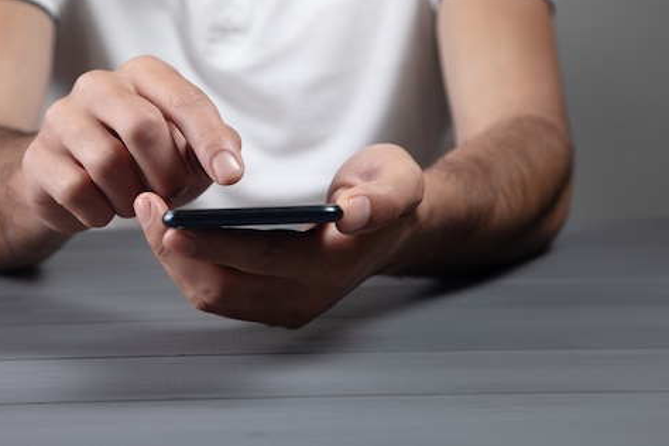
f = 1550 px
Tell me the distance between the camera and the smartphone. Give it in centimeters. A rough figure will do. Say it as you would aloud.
Sixty-six centimetres
